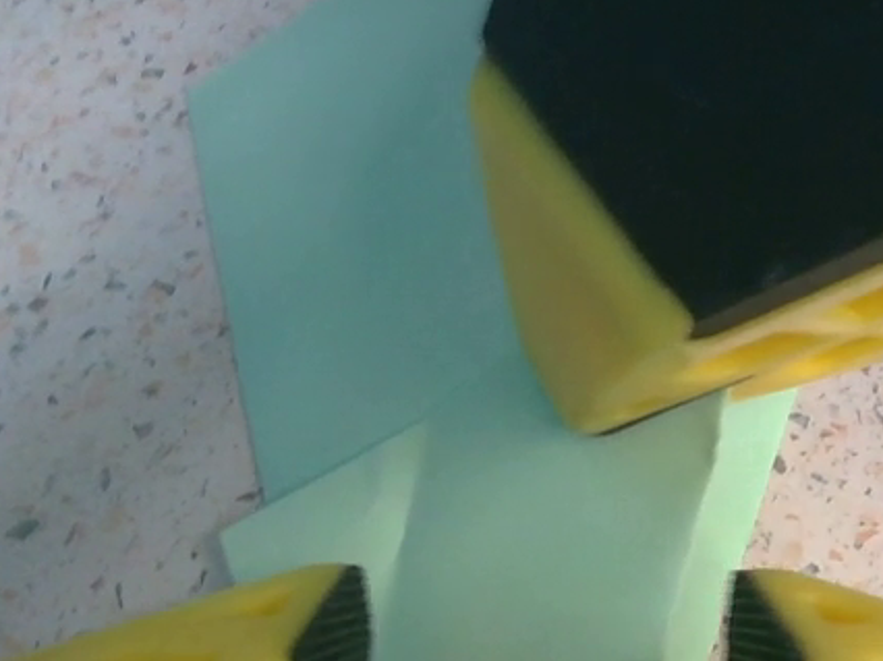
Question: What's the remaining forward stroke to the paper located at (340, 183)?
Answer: ~8 cm

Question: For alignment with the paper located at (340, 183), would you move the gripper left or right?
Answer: left

